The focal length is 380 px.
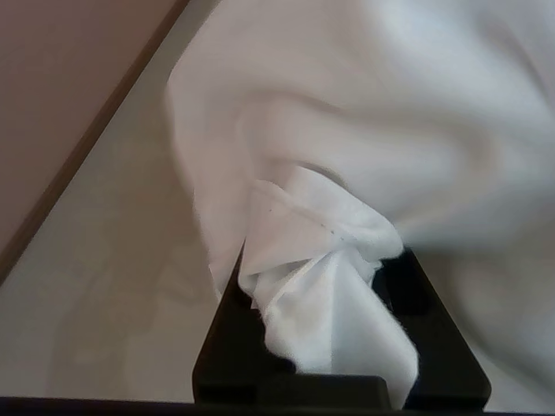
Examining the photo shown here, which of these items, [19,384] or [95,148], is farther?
[95,148]

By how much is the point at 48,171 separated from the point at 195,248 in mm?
398

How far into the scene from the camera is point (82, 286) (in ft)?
2.671

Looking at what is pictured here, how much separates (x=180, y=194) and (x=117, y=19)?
0.525 m

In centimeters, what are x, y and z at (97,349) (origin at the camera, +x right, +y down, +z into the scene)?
(-35.5, 28.4, 74.9)

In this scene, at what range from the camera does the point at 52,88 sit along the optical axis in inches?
33.93

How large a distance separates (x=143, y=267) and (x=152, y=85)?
583 millimetres

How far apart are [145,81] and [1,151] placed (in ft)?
1.612

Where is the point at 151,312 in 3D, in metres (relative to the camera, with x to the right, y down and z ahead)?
(-0.260, 0.219, 0.786)

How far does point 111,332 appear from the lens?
2.510 ft

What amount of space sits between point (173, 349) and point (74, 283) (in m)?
0.270

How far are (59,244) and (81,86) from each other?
395 mm

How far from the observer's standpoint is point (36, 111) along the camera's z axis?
32.61 inches

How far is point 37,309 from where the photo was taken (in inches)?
31.15

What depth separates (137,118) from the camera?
3.505ft

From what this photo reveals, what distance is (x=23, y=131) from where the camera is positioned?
0.805m

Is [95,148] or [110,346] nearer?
[110,346]

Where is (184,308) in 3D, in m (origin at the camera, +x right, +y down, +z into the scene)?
(-0.191, 0.213, 0.788)

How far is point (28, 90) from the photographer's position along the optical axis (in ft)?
2.622

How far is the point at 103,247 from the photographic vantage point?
0.862 metres
